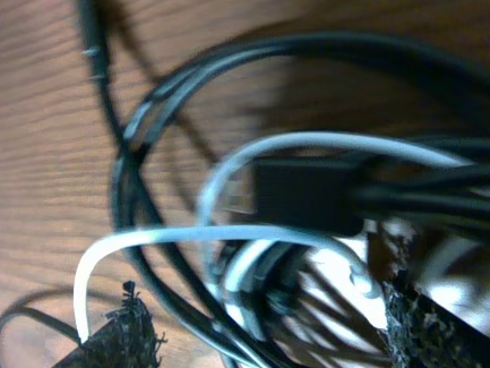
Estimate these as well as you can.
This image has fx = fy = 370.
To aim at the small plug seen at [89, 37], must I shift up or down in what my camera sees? up
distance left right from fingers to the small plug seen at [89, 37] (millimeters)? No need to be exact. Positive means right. -53
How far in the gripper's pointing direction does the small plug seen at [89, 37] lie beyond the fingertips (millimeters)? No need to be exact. 53
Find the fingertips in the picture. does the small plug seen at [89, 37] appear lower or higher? higher
